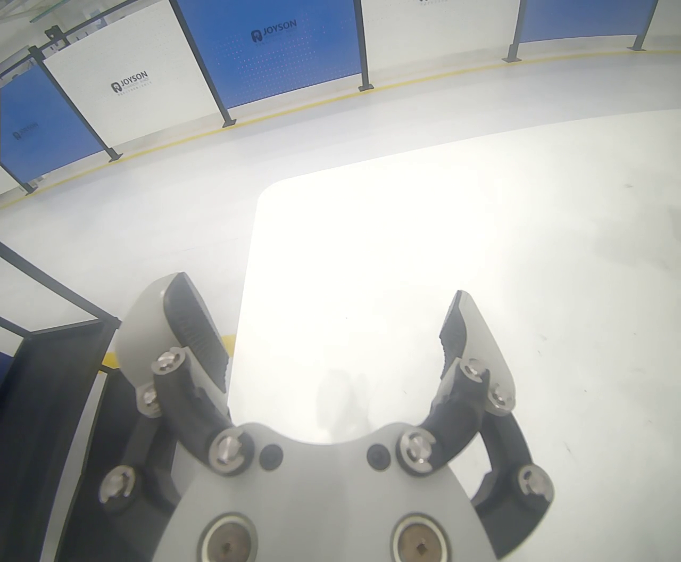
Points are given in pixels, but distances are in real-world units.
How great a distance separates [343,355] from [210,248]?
152.9 cm

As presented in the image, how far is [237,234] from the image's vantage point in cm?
158.4

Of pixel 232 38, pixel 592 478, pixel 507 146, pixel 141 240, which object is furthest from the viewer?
pixel 232 38

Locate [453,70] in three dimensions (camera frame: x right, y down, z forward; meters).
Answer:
(1.187, -2.037, 2.344)

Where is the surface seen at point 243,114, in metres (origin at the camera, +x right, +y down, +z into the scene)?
(-0.924, -1.766, 2.636)

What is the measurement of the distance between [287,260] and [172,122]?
325.2cm

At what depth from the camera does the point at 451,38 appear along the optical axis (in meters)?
2.193

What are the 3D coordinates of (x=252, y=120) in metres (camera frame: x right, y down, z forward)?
(-0.804, -1.665, 2.584)

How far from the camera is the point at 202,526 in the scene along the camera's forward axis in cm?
4.7

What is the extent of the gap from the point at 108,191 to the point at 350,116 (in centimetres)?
240.7

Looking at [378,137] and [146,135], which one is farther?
[146,135]

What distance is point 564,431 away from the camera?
0.599 ft

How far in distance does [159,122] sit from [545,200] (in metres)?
3.502

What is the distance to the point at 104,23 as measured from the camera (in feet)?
6.041

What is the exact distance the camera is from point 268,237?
0.396 metres

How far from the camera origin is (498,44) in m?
2.218

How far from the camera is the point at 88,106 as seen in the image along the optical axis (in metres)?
2.351

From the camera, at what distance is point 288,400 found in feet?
0.807

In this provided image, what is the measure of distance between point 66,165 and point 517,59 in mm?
5082

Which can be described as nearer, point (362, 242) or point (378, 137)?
point (362, 242)

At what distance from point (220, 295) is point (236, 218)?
598 mm

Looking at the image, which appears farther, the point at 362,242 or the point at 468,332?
the point at 362,242

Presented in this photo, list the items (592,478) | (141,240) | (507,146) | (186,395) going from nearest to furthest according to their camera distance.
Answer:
(186,395)
(592,478)
(507,146)
(141,240)
